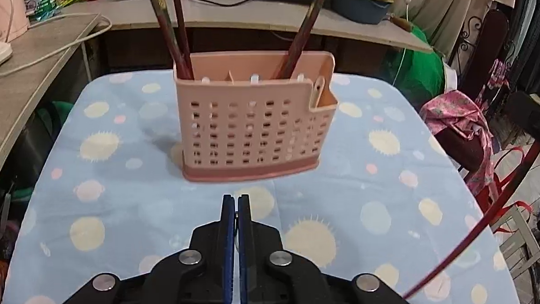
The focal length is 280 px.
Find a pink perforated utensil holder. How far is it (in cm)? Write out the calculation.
Pixel: (247, 124)
Edge pixels: (179, 118), (335, 110)
Span in pixels = √((335 - 179)² + (118 - 110)²) = 156 px
Actual span ≈ 17.7 cm
Depth = focal length × actual span / span in pixels = 280 × 17.7 / 156 = 31.8 cm
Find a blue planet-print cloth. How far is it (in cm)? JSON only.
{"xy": [385, 204], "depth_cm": 33.2}
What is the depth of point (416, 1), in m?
1.095
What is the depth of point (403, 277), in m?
0.253
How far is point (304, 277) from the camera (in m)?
0.068
